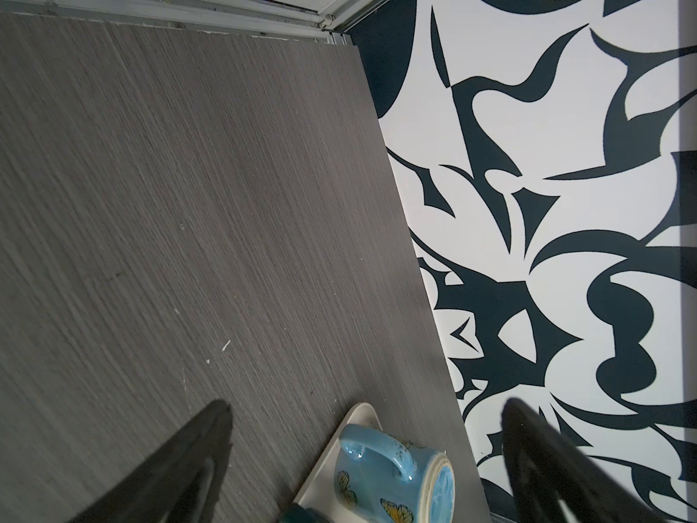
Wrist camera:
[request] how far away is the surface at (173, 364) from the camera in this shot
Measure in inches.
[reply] Somewhere near 9.3 inches.
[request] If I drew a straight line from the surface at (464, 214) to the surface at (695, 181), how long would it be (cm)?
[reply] It comes to 28.5 centimetres.
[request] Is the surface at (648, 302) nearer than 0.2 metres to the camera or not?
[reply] No
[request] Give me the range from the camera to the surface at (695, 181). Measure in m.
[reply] I'd say 0.337 metres.
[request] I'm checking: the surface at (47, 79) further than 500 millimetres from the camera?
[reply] No
